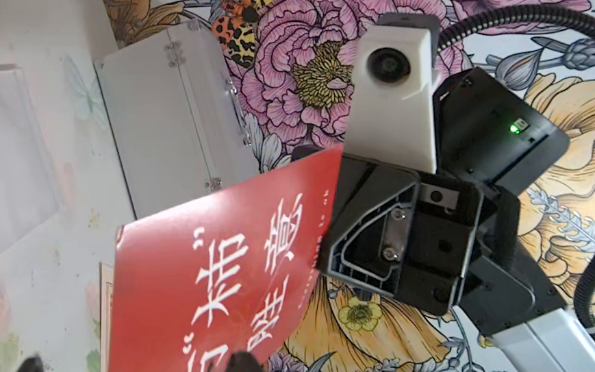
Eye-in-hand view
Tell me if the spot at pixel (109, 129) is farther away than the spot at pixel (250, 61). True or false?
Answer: False
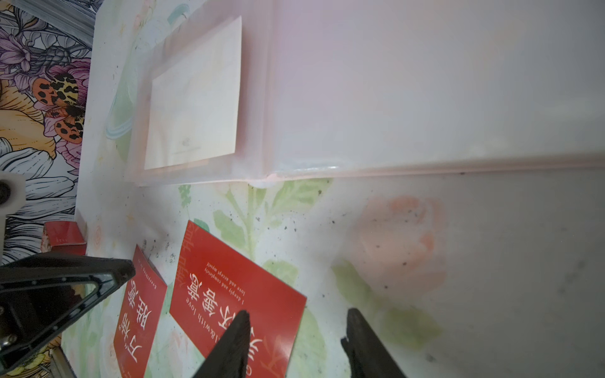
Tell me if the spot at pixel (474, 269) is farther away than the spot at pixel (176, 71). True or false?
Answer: False
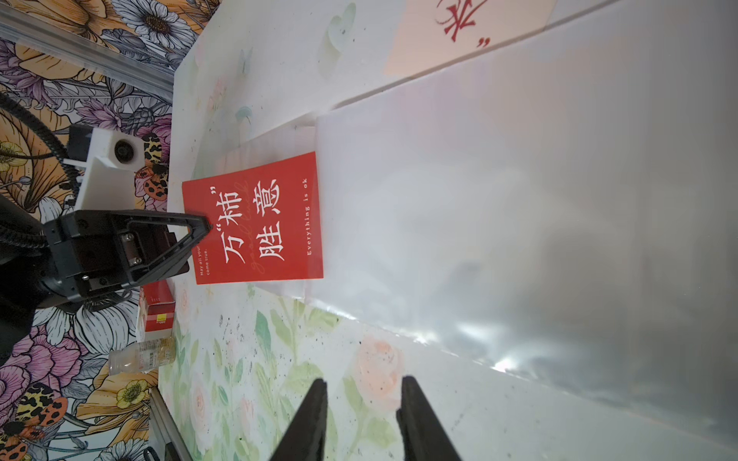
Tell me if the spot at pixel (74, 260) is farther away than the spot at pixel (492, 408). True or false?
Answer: True
